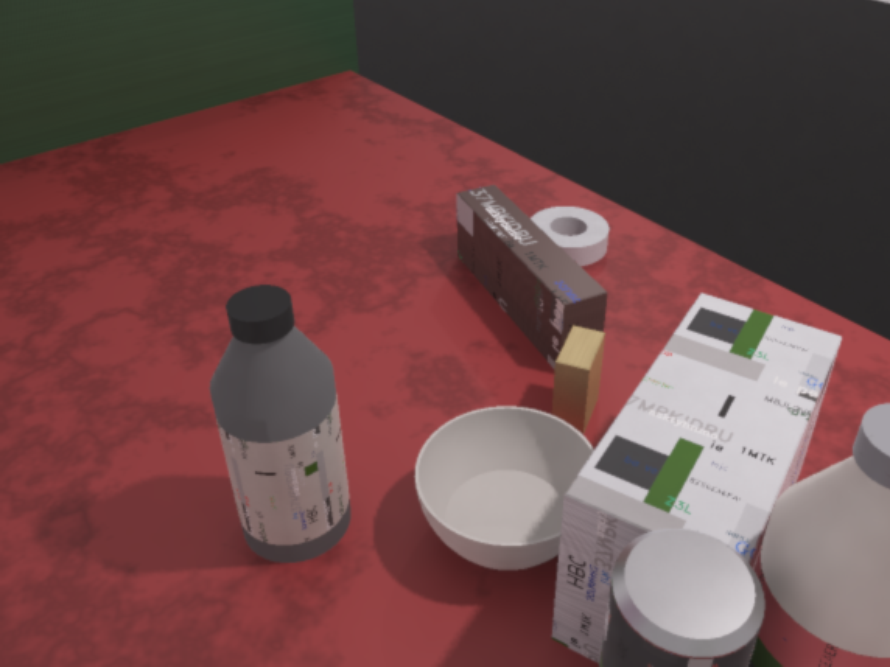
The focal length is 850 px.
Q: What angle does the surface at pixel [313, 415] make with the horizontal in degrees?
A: 90
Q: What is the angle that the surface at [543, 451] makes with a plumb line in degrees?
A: 25
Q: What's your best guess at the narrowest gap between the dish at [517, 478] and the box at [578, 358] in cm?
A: 3
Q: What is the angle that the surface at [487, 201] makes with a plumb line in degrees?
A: 90
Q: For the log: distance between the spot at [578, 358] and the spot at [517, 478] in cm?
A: 8
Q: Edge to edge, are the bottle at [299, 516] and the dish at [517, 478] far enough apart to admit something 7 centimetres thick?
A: no
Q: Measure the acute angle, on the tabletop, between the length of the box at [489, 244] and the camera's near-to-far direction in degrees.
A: 23
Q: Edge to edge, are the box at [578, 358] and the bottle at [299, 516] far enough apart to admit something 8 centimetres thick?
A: yes
